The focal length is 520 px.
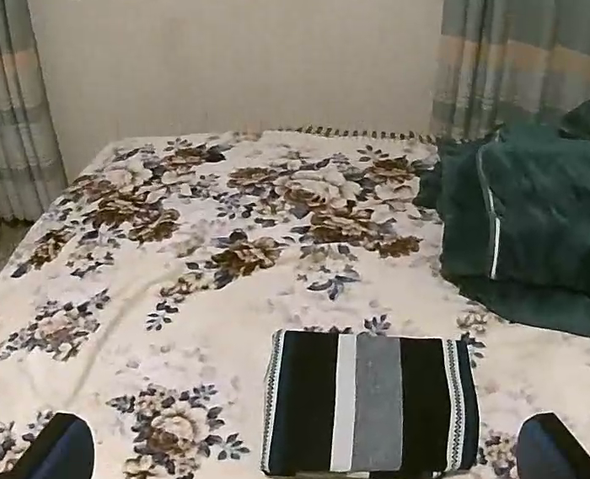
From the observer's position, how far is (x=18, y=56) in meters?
1.622

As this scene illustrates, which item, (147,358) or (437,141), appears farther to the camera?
(437,141)

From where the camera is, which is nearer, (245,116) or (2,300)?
(2,300)

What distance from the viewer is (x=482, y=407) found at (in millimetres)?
770

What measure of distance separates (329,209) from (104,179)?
2.127ft

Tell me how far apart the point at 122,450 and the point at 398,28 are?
4.657 feet

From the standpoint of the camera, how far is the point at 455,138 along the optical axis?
1601 millimetres

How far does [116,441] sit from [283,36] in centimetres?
133.9

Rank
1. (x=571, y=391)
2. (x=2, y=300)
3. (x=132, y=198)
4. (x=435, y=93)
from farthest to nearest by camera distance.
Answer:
(x=435, y=93) > (x=132, y=198) > (x=2, y=300) > (x=571, y=391)

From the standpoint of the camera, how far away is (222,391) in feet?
2.652

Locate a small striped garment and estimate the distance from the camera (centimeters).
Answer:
(371, 407), 67.9 centimeters

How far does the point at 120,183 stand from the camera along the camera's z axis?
1361mm

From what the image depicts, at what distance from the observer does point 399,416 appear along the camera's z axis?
0.668m

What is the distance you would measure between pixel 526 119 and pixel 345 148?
25.60 inches

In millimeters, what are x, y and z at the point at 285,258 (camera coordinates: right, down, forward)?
(-20, 39, 1080)

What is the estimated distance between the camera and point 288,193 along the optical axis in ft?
4.190

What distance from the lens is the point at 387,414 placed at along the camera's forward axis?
0.670 m

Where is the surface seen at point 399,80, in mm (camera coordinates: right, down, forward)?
(339, -525, 1627)
